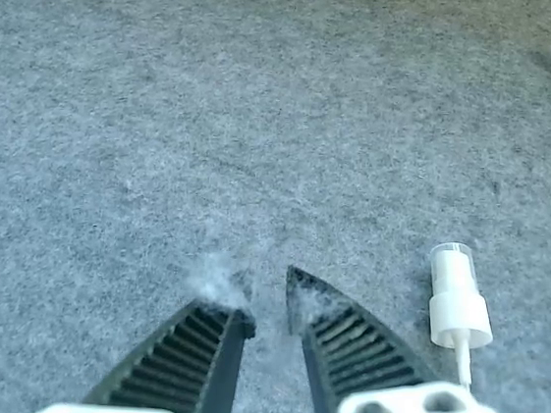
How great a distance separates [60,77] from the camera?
274mm

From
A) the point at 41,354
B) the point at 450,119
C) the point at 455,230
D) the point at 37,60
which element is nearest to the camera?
the point at 41,354

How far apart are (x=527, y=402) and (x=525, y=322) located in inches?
1.32

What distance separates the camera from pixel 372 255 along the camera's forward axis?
206mm

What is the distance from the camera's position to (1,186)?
226 mm

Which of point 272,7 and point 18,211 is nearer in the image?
point 18,211

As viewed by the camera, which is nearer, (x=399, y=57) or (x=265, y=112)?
(x=265, y=112)

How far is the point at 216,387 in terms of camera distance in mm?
90

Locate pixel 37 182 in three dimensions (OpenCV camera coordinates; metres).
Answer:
(-0.121, -0.012, 0.227)

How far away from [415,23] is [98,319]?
10.83 inches

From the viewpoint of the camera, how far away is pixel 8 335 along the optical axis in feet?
0.600

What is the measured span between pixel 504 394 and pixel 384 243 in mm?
77

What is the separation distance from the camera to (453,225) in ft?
0.709

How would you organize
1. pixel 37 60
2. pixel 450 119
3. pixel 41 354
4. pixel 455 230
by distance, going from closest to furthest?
1. pixel 41 354
2. pixel 455 230
3. pixel 450 119
4. pixel 37 60

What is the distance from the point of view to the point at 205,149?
9.53 inches

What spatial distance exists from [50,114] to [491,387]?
259 mm

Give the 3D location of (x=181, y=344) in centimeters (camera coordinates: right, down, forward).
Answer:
(-2.0, 2.9, 9.4)

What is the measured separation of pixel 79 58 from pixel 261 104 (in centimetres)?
12.3

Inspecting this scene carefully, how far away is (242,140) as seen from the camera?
9.69 inches

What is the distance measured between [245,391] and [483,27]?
0.285m

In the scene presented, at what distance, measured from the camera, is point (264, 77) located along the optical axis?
277mm

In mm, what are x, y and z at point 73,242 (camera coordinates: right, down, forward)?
(-94, 17, 208)
